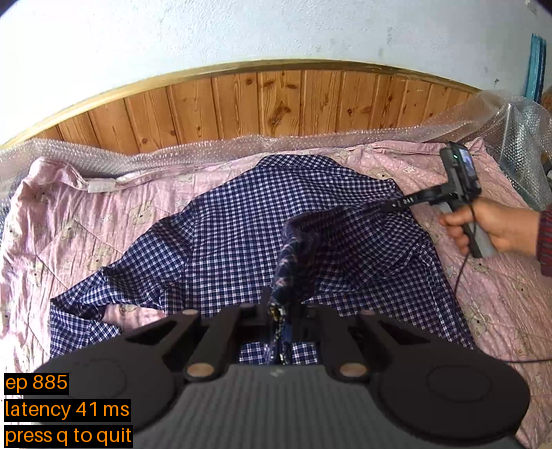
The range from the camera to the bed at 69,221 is 42 cm.
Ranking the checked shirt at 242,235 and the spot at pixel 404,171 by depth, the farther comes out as the spot at pixel 404,171.
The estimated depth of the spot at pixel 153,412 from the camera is 4 cm.
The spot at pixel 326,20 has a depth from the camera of 37 cm.
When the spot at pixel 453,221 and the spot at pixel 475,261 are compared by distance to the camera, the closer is the spot at pixel 453,221.
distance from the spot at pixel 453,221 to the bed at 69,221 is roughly 73 cm
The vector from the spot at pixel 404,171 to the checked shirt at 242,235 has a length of 47 cm.
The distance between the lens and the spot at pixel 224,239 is 41 cm.
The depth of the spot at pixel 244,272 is 37 cm.
